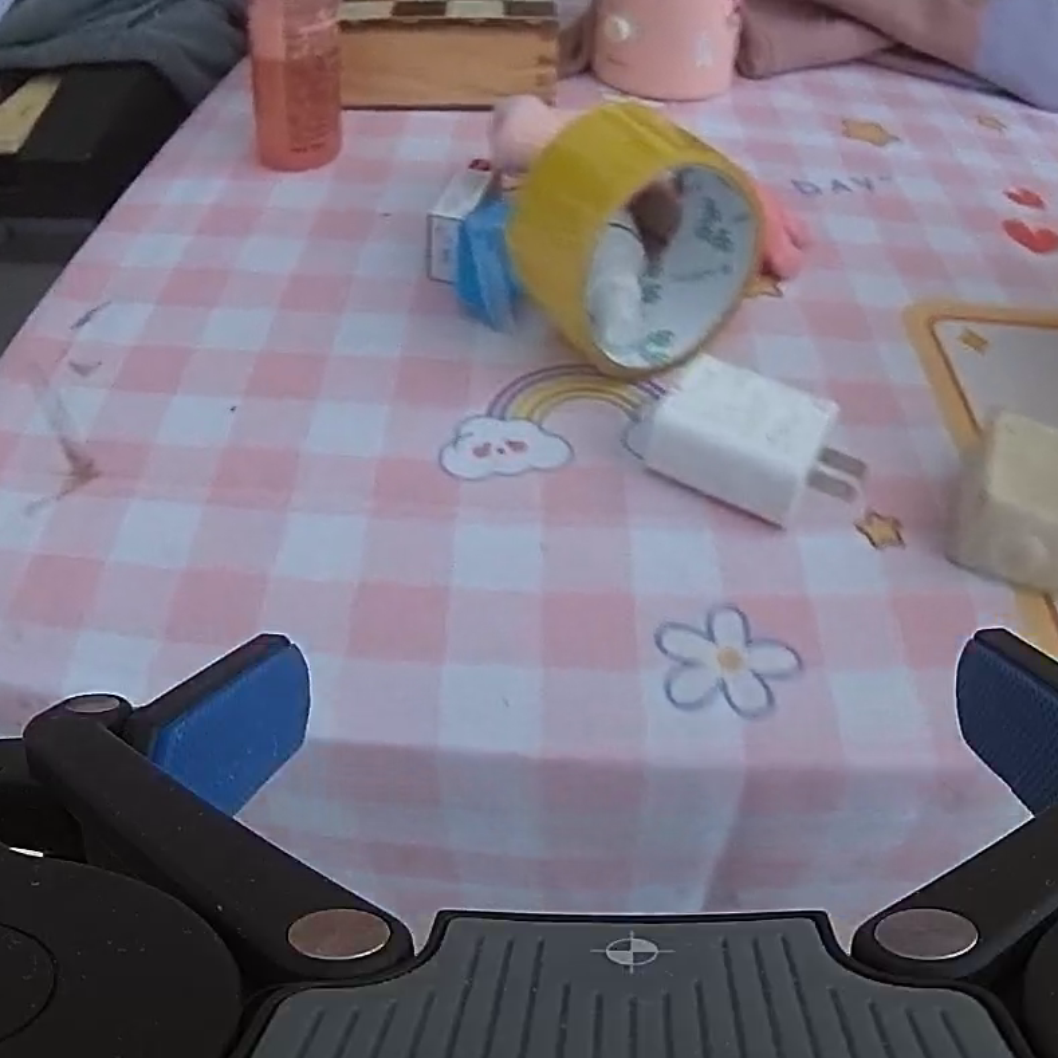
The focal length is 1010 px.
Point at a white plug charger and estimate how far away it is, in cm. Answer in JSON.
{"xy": [740, 439], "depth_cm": 30.4}
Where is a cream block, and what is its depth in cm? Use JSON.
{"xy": [1021, 496], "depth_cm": 29.4}
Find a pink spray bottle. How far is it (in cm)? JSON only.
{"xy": [295, 36], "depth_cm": 41.1}
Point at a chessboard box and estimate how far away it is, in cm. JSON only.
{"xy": [444, 11], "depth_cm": 51.4}
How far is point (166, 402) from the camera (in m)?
0.321
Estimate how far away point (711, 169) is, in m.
0.319
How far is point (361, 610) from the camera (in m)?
0.267
